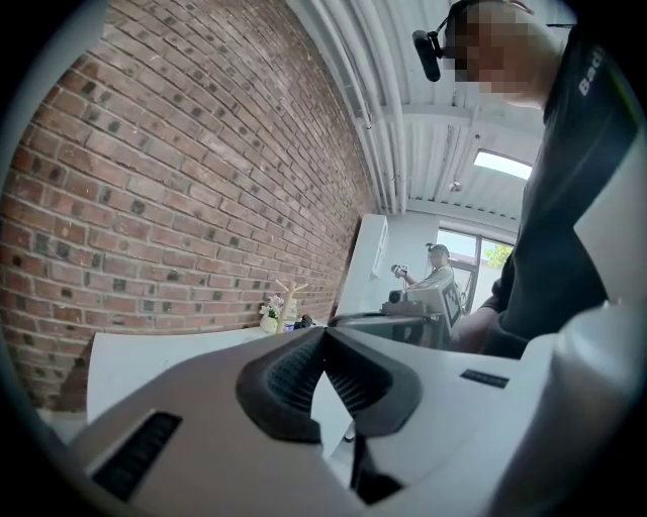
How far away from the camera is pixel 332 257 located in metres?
1.40

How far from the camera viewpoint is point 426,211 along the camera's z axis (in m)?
2.46

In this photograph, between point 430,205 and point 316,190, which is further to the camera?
point 430,205

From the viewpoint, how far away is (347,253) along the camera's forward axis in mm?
1718

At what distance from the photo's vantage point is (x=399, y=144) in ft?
4.06

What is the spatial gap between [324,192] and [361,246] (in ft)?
2.71

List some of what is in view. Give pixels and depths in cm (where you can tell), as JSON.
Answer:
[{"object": "mug tree", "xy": [290, 300], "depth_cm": 46.2}, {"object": "person", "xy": [440, 266]}]

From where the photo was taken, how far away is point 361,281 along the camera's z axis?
5.187 feet

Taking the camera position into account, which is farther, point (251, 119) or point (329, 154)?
point (329, 154)

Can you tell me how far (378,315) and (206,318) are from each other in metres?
0.66

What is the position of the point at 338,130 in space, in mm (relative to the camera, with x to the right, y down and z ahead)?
(119, -994, 1018)

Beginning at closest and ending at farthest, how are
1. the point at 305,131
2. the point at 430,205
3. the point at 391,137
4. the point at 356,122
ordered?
1. the point at 305,131
2. the point at 356,122
3. the point at 391,137
4. the point at 430,205

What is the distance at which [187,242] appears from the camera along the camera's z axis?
1.365ft

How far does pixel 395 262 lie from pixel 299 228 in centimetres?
215.1

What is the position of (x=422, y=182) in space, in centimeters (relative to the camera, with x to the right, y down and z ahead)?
(164.0, -120.7, 213.4)

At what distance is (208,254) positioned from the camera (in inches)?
19.32

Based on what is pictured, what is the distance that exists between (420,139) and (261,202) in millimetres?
2003

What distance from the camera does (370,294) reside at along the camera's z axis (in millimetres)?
2488
